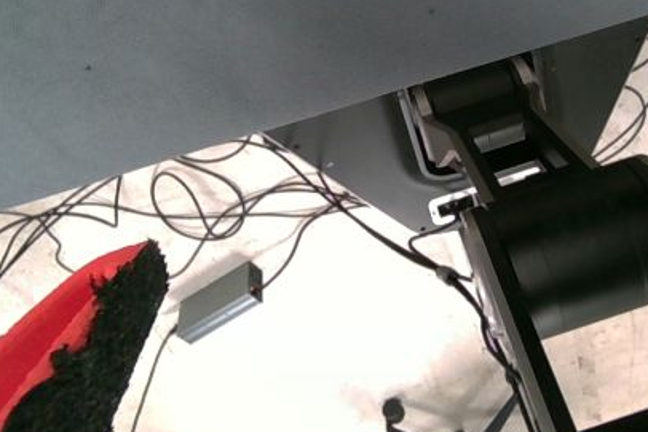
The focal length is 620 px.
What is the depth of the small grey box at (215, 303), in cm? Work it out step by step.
True size ≈ 22.8 cm
Endpoints: (177, 327), (261, 277)
Apparent size = sqrt((261 - 177)^2 + (327 - 277)^2) = 98 px
Distance from the camera = focal length * true size / apparent size = 620 * 22.8 / 98 = 144.2 cm
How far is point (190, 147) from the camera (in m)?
0.209
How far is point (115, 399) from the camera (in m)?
0.080
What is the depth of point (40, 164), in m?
0.201
